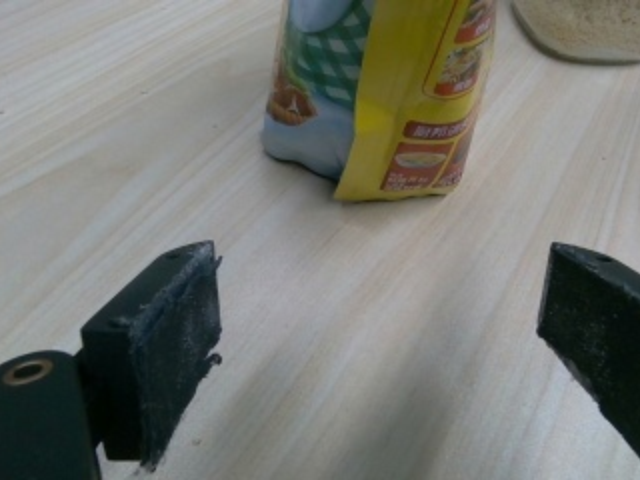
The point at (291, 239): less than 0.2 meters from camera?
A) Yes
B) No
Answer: A)
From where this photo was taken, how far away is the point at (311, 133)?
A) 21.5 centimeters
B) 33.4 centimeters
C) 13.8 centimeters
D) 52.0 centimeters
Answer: C)
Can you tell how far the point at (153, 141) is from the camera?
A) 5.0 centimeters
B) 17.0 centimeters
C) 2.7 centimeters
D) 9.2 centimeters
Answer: B)
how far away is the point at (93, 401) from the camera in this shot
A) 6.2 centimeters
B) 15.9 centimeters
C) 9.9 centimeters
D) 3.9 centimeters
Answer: A)
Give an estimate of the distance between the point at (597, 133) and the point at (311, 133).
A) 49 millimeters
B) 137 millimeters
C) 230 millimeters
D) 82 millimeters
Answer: B)
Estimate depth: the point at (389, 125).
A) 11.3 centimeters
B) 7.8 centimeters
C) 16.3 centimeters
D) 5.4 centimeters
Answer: A)
